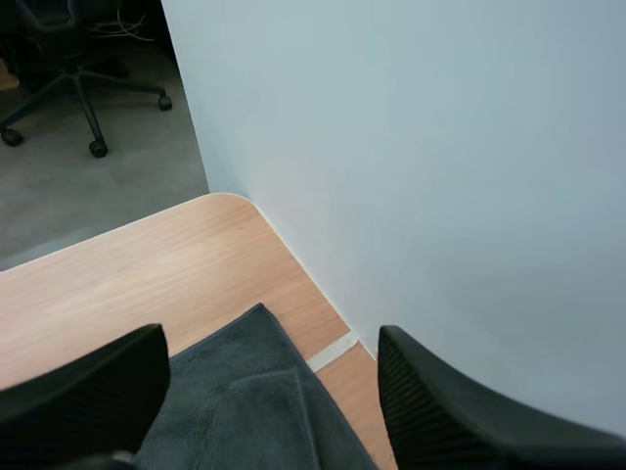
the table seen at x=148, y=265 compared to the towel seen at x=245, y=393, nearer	the towel
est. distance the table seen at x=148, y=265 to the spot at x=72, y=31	1331 mm
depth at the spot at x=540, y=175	118 mm
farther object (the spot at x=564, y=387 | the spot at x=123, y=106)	the spot at x=123, y=106
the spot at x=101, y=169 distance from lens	1453 mm
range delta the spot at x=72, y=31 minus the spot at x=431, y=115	1107 mm
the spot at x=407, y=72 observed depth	146 mm
